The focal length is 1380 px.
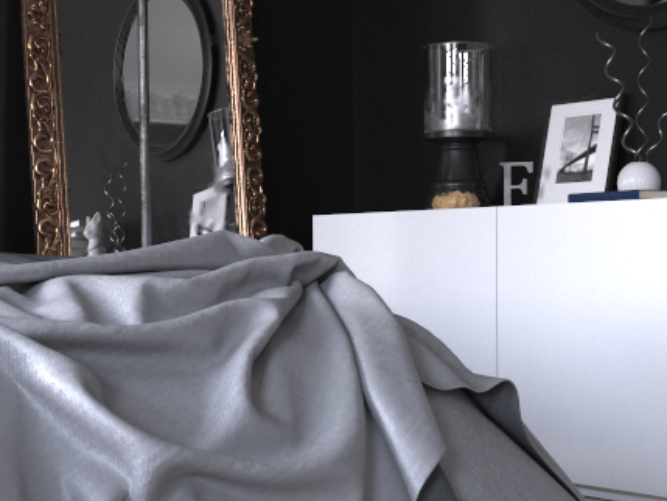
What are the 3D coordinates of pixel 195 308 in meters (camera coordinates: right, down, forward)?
(-0.23, 0.10, 2.30)

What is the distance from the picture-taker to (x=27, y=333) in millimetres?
1981

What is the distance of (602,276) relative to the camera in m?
4.02

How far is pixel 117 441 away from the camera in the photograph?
189cm

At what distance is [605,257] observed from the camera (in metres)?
4.01

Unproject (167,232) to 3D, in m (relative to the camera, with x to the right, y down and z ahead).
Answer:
(-0.62, -0.06, 5.12)

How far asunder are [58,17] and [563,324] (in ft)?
6.95

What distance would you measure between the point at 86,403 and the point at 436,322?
2.75 m

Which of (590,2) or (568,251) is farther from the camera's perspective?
(590,2)

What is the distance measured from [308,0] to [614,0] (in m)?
1.45

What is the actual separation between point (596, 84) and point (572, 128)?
0.56ft

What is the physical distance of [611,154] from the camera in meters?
4.73

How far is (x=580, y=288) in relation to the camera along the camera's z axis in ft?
13.4

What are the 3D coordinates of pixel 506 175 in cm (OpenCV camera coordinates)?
(61, -26, 488)

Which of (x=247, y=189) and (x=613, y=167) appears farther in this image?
(x=247, y=189)

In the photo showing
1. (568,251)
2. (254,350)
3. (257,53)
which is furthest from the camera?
(257,53)

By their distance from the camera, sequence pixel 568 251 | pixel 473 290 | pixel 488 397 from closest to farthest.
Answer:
pixel 488 397
pixel 568 251
pixel 473 290

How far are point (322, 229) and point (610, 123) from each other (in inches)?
42.6

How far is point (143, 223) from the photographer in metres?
4.44

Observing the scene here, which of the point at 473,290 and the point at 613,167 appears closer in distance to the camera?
the point at 473,290

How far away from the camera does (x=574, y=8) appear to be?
496 cm

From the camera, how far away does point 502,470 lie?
236 centimetres

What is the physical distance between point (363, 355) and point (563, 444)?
79.0 inches
